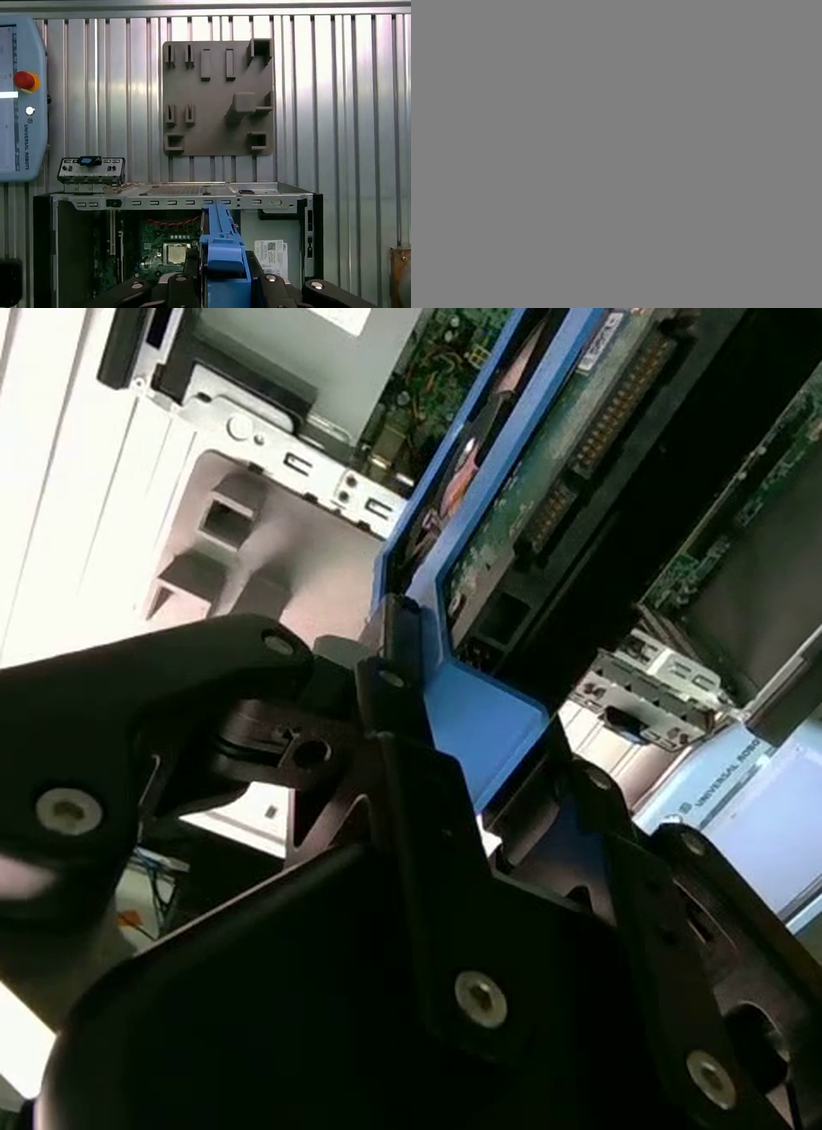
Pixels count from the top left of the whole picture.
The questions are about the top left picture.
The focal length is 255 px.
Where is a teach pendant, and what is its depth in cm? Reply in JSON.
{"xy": [19, 96], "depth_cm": 44.2}
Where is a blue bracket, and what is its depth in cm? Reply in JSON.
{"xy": [222, 246], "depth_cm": 12.7}
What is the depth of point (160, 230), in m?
0.464
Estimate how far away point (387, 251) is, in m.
0.489
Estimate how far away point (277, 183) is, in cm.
48.0
